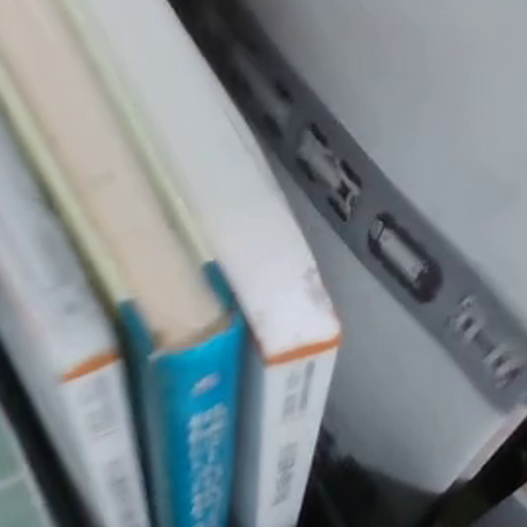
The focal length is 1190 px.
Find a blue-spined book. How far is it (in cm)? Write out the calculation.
Location: (185, 388)
Opposite edges: (142, 436), (235, 421)
Span in pixels = √((235 − 142)² + (436 − 421)²) = 94 px
Real span ≈ 2.3 cm
Distance from the camera = focal length × real span / span in pixels = 1190 × 2.3 / 94 = 29.1 cm
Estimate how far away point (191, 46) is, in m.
0.291
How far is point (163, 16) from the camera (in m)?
0.292
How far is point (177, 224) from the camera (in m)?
0.265
